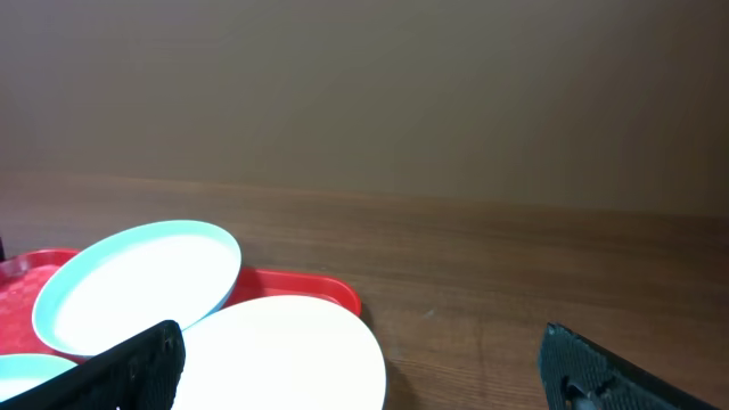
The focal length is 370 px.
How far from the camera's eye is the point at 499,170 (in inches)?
22.58

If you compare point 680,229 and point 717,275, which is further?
point 680,229

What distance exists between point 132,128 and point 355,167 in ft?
1.32

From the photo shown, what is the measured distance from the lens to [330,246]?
1.563 feet

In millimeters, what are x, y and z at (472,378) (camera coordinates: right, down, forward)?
(90, 142, 299)

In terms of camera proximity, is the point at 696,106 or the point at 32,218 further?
the point at 32,218

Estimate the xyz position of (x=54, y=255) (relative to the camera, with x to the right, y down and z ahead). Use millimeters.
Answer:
(-356, 60, 424)

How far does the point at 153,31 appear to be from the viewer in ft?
1.87

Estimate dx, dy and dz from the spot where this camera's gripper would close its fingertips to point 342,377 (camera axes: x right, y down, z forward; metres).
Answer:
(-0.014, 0.096, 0.182)

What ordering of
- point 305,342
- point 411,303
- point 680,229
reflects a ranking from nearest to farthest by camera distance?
point 305,342 → point 411,303 → point 680,229

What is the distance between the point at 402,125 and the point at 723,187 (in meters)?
0.47

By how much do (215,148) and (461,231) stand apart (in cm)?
43.1

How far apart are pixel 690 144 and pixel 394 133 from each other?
0.42 m

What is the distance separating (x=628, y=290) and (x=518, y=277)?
11.4 cm

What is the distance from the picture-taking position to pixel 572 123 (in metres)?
0.53

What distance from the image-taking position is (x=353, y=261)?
0.45 meters

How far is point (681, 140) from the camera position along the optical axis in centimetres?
51.2

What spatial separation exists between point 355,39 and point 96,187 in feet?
1.69

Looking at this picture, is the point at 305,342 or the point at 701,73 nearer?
the point at 305,342

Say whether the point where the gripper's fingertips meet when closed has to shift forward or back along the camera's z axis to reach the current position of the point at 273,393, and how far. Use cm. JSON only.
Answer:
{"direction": "forward", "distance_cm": 18.3}

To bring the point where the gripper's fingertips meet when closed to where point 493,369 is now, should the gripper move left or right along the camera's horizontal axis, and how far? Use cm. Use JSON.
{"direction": "right", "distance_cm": 11.1}

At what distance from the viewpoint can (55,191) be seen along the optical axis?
24.49 inches

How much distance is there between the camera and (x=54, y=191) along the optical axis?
622 millimetres

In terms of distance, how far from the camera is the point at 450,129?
0.56 meters

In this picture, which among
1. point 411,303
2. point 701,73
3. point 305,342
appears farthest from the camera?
point 701,73

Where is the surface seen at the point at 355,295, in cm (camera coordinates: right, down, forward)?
(-0.5, 9.1, 36.6)

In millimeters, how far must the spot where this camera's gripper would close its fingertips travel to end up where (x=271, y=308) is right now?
253
